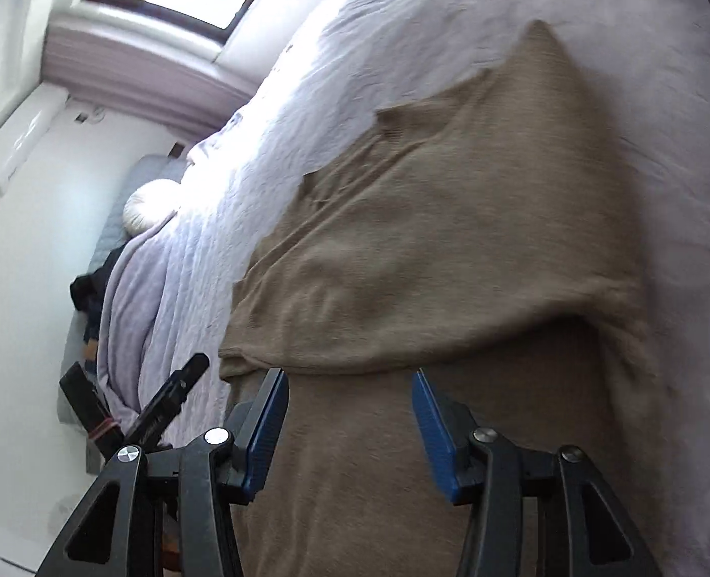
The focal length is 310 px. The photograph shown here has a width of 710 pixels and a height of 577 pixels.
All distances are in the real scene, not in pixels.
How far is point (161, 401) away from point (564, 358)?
0.261 m

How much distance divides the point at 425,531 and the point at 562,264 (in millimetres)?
122

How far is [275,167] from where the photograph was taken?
18.92 inches

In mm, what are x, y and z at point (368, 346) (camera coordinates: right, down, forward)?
(8, 33, 176)

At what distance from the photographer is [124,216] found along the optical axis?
120.9cm

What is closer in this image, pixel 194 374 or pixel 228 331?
pixel 194 374

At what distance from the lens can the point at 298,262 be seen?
0.290 m

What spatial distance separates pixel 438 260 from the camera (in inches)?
6.16

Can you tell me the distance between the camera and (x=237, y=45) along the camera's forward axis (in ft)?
4.346

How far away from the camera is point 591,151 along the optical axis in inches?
3.68

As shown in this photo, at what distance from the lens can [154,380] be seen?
0.800m

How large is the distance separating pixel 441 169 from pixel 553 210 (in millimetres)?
85

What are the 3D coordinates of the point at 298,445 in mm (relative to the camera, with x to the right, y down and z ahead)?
(-40, 110, 196)

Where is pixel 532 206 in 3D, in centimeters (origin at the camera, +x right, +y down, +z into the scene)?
(7.8, -3.6, 11.7)

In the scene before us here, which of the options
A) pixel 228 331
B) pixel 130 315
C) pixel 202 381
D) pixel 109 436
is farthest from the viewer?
pixel 130 315

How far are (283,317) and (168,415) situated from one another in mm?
136

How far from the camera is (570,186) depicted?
10.1 centimetres

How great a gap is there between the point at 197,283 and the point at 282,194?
1.669ft

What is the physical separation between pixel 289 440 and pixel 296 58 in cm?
101.4

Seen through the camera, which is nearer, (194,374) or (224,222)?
(194,374)

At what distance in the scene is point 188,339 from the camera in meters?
0.680

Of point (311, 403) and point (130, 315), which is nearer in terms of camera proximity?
point (311, 403)

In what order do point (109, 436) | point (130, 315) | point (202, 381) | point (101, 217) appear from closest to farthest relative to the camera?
point (109, 436) → point (202, 381) → point (130, 315) → point (101, 217)
